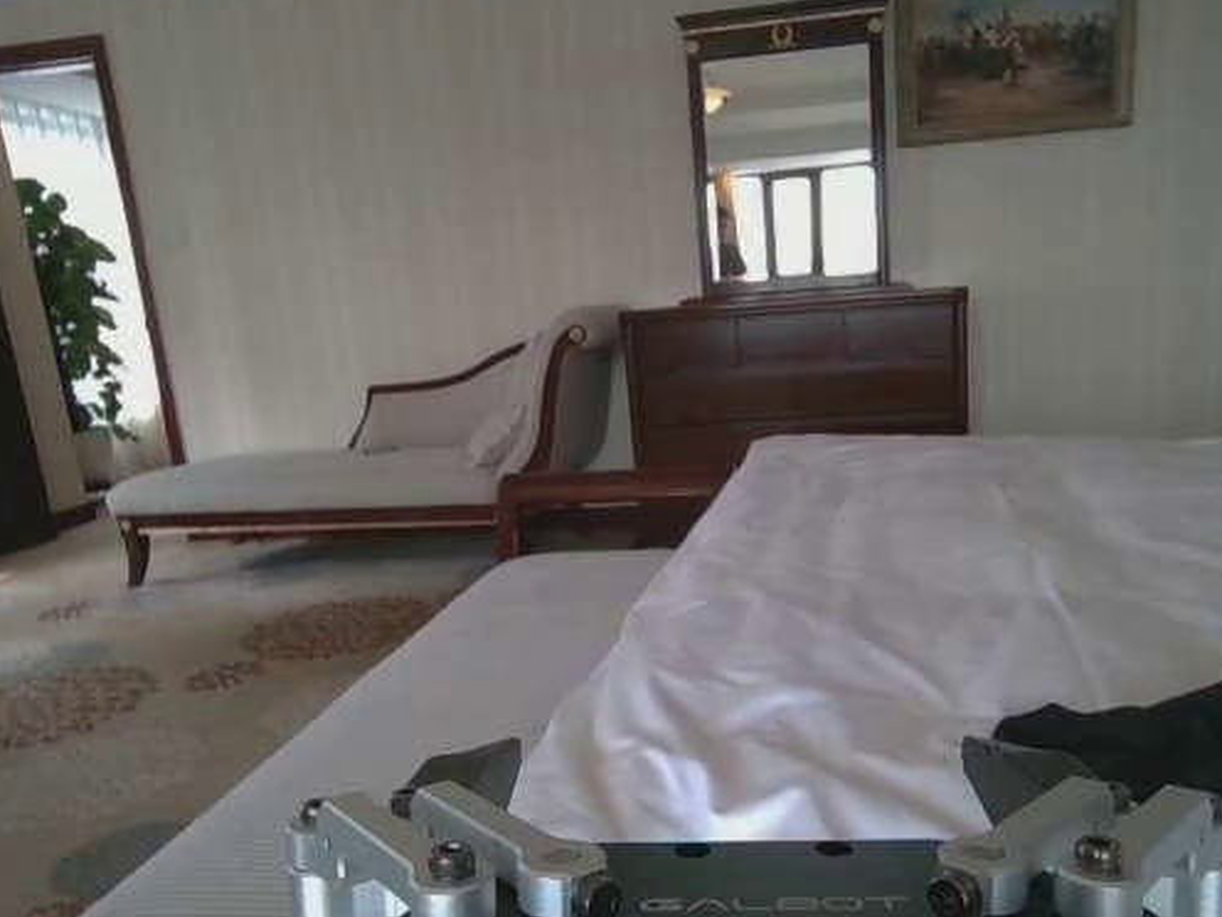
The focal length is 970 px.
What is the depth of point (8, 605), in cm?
342.3
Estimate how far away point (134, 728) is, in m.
2.302
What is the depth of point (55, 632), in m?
3.076
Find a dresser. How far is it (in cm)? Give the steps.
Position in the image: (723, 373)
Edge pixels: (628, 391), (967, 364)
Span in pixels = √((967 − 628)² + (391 − 364)²) = 340 px
True span ≈ 114.1 cm
Distance = focal length × true span / span in pixels = 970 × 114.1 / 340 = 325.5 cm
